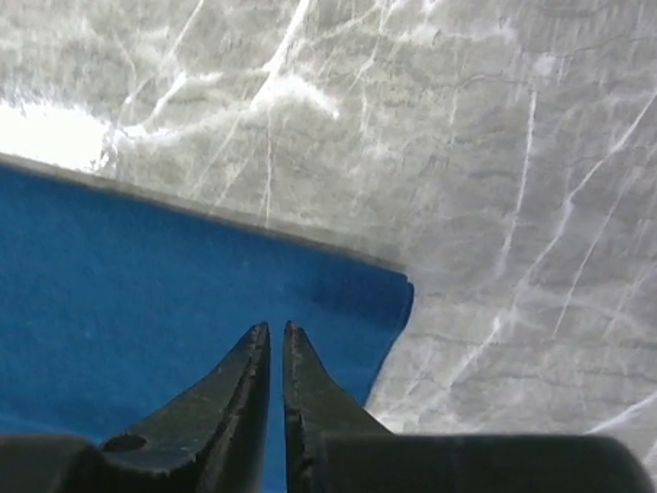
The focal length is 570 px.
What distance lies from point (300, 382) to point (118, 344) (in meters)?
0.11

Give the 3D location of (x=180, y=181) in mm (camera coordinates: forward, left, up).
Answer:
(166, 43, 19)

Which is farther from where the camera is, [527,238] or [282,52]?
[527,238]

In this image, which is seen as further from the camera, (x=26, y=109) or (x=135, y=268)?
(x=135, y=268)

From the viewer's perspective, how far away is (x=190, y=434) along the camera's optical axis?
78mm

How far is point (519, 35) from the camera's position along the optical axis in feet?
0.49

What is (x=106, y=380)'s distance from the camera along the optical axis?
0.643 feet

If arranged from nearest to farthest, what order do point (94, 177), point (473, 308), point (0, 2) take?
point (0, 2)
point (94, 177)
point (473, 308)

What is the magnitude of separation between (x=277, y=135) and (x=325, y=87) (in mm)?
19

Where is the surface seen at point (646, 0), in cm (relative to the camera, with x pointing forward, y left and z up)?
(14.7, -7.9, 6.1)

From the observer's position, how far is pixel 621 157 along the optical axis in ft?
0.54

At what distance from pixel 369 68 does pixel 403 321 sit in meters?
0.08

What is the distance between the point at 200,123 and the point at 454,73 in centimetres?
7.0

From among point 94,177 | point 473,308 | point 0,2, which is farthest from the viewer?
point 473,308

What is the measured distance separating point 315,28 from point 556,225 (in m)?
0.09

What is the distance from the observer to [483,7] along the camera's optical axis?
5.78 inches

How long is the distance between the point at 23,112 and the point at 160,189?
4.2cm

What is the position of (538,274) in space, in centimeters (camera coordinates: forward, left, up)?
(18.3, -6.6, -0.9)

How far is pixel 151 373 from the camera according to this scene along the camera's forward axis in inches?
7.67

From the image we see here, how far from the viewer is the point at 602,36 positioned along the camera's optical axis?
0.495 feet

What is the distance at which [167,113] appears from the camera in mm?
156

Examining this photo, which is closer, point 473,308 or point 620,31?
point 620,31

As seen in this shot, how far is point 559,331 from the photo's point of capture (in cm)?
19.3
